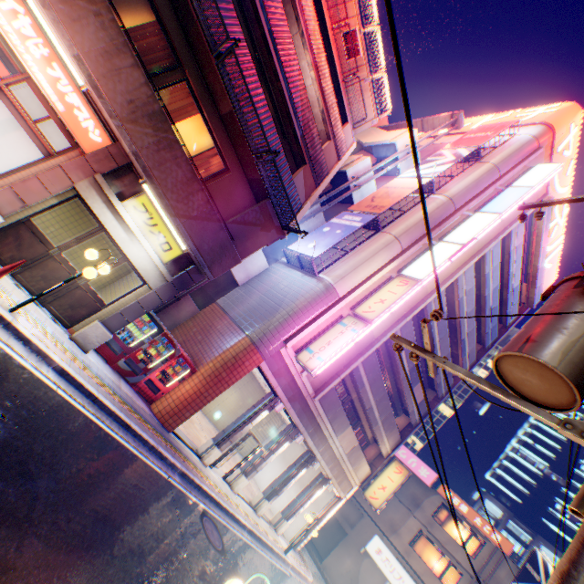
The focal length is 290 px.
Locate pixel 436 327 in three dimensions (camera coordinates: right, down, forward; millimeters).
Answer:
(9535, 2316, 19250)

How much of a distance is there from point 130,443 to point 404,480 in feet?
60.9

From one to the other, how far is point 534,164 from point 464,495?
51775mm

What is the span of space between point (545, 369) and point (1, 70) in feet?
56.8

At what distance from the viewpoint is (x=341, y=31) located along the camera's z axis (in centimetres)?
1642

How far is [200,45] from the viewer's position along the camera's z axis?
7844 mm

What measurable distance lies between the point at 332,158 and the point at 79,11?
10.8m

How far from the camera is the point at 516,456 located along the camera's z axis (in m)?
49.4

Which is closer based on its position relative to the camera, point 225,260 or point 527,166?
point 225,260

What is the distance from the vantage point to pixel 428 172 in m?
17.6

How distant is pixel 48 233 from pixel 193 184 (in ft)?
19.4

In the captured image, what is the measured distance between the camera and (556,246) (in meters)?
26.2

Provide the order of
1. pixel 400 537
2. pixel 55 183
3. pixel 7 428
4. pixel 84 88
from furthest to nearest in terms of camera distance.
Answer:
pixel 400 537 > pixel 55 183 > pixel 84 88 > pixel 7 428

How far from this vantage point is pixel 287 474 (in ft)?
54.6

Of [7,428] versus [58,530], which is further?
[7,428]

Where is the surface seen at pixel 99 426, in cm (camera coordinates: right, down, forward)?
(-486, 341, 739)

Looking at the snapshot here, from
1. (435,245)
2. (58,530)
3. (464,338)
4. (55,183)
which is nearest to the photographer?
(58,530)

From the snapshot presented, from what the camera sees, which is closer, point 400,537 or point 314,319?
point 314,319

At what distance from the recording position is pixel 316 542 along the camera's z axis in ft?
99.9

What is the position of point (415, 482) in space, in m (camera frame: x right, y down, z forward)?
(11.76, 18.10, 27.78)

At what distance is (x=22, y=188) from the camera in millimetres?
7082

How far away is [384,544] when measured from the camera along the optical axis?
24844mm

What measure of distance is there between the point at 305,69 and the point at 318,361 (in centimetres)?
1348
